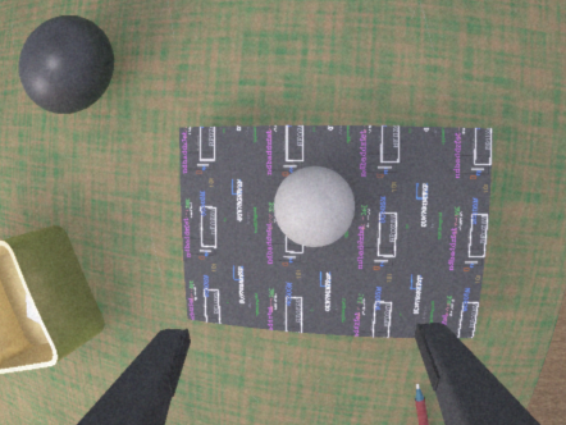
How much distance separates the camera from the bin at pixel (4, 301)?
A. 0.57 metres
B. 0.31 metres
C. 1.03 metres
B
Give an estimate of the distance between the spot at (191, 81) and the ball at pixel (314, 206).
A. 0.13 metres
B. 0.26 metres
A
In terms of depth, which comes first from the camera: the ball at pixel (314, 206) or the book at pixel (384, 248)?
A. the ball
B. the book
A
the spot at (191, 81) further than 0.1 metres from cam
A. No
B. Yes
B
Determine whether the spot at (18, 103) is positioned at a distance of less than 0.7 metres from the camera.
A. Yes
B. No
A
